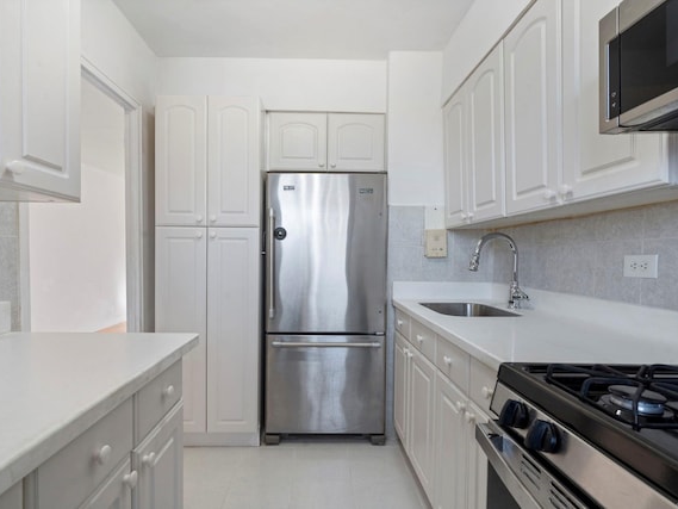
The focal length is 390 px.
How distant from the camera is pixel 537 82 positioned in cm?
146

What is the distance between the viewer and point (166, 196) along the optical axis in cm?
238

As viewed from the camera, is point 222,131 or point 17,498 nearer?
point 17,498

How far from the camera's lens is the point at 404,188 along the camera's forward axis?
8.66ft

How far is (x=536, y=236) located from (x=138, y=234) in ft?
7.49

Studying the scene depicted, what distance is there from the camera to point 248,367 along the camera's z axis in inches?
95.1

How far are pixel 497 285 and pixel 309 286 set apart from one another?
1208mm

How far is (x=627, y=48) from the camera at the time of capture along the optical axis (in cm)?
86

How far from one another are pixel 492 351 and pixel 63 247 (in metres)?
5.46

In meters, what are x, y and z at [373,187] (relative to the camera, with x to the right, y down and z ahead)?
(0.22, -0.42, 2.48)

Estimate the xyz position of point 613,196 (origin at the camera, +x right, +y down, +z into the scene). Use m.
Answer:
(0.80, -0.17, 1.17)

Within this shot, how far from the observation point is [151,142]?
2563 mm

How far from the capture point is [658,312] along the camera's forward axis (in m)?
1.34

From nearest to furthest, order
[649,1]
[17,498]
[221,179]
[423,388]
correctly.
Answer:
1. [17,498]
2. [649,1]
3. [423,388]
4. [221,179]

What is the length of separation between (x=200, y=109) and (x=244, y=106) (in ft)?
0.88

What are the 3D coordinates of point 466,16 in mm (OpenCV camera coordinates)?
(712, -1337, 2218)

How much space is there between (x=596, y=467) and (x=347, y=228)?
1.92 meters

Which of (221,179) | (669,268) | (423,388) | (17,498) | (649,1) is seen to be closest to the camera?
(17,498)

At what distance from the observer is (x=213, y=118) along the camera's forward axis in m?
2.39

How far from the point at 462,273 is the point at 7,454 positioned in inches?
96.9

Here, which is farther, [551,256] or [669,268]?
[551,256]

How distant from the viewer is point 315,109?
2712 mm

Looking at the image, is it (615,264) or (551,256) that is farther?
(551,256)
